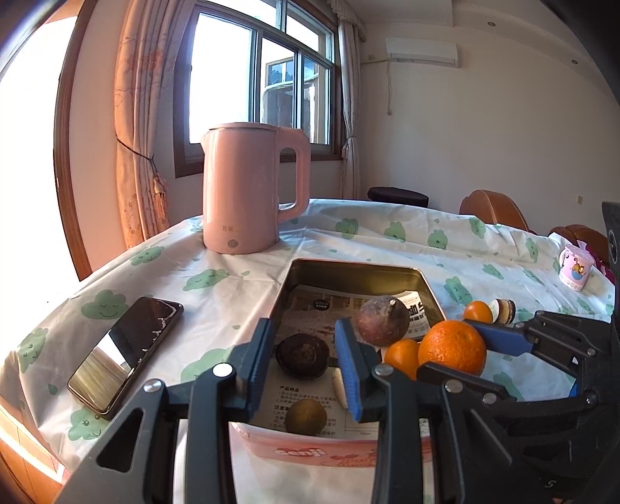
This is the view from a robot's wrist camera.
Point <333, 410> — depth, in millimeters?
148mm
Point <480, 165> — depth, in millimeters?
1769mm
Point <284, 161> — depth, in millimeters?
1540mm
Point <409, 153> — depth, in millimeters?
2135mm
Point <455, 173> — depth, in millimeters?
1959mm
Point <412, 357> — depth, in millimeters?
157mm
